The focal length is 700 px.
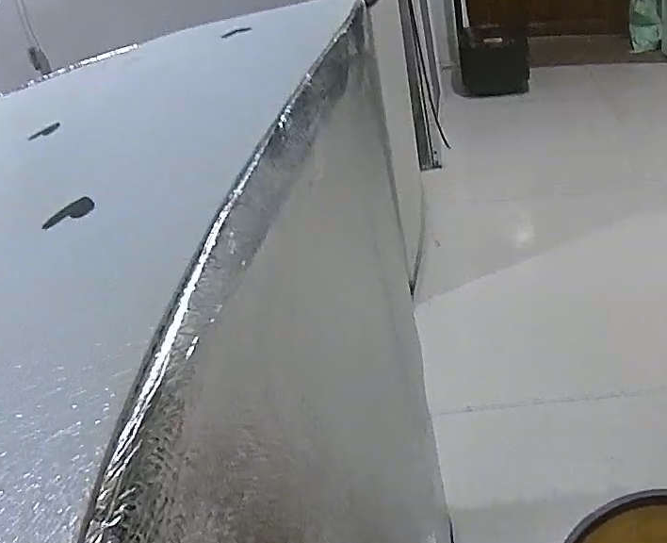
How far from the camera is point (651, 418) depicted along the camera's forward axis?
107.8 centimetres

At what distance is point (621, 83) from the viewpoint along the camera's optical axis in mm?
2510

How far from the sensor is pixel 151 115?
43.2cm

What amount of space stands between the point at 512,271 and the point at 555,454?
551 millimetres

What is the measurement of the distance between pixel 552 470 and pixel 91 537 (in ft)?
3.32

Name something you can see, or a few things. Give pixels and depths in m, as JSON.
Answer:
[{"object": "floor", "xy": [653, 294], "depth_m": 1.361}]

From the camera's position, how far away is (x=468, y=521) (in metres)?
1.00

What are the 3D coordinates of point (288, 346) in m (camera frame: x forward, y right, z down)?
(0.313, -0.020, 0.033)

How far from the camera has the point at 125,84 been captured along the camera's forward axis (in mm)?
546

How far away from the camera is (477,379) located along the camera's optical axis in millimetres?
1259

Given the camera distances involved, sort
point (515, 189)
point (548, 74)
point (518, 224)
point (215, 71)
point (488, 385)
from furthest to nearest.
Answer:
point (548, 74)
point (515, 189)
point (518, 224)
point (488, 385)
point (215, 71)

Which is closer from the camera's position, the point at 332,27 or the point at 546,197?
the point at 332,27

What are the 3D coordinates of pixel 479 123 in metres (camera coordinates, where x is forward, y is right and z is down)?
(2.319, 0.467, -0.508)

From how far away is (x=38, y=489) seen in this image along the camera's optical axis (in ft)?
0.53

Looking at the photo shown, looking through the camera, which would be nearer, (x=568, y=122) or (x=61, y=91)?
(x=61, y=91)

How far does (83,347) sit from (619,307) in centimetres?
131.0

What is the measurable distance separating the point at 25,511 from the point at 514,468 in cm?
101.4

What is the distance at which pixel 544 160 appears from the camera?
6.527ft
